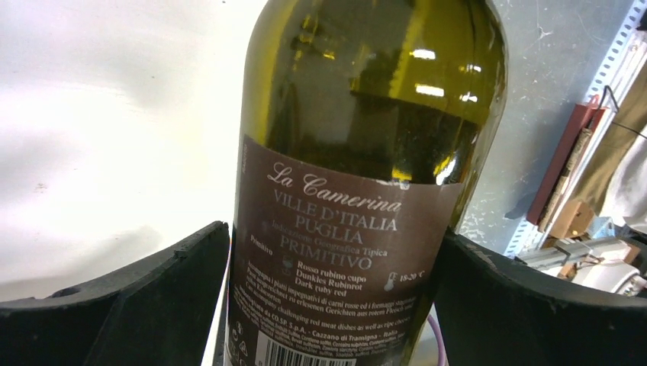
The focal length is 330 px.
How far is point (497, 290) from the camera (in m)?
0.081
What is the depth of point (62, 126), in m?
0.223
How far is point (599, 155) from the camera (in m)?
0.797
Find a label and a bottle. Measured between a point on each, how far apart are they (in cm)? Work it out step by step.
Label: pixel (338, 235), depth: about 7.7 cm
Bottle: pixel (376, 74), depth: about 7.4 cm
Offset in the image plane: about 3.8 cm
Depth offset = 7.7 - 7.4 = 0.3 cm
Straight-line distance = sqrt(offset in the image plane^2 + depth offset^2) = sqrt(3.8^2 + 0.3^2) = 3.8 cm
